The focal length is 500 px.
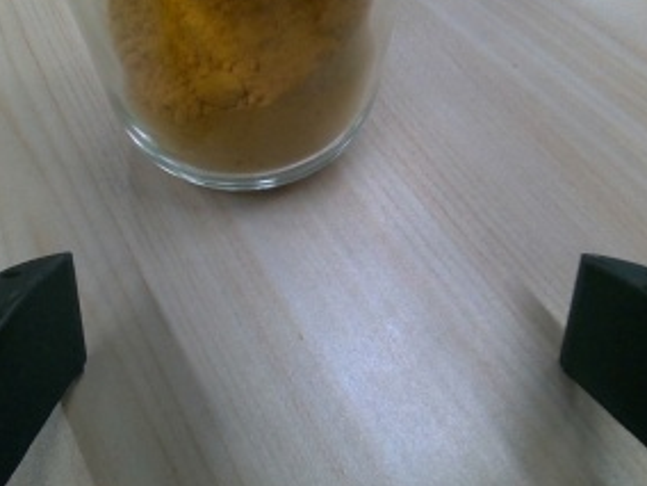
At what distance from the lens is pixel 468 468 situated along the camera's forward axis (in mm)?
116

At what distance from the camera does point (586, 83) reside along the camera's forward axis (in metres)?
0.174

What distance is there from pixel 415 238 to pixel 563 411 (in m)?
0.055

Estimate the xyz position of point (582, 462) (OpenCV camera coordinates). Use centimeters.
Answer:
(5.9, 5.0, 11.9)

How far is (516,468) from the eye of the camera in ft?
0.383

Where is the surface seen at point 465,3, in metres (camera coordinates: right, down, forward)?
(0.052, -0.089, 0.189)

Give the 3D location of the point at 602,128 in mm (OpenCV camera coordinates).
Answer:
(88, -36, 165)

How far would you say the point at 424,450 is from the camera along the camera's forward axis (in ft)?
0.382

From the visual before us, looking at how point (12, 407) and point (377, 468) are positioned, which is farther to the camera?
point (377, 468)

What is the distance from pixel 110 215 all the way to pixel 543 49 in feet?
0.513

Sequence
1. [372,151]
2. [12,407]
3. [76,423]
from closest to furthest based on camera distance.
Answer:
[12,407] → [76,423] → [372,151]

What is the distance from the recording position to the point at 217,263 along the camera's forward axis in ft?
0.436

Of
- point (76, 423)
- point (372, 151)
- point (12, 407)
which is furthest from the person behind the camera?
point (372, 151)

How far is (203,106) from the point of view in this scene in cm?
11.4

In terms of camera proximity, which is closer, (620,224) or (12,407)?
(12,407)

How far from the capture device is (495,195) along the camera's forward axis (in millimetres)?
150

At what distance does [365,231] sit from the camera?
0.141m

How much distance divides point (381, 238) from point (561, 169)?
0.202 feet

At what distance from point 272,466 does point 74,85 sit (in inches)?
5.23

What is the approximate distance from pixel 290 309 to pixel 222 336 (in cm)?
1.9

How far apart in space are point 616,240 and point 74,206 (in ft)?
0.507

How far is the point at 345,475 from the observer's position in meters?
0.112
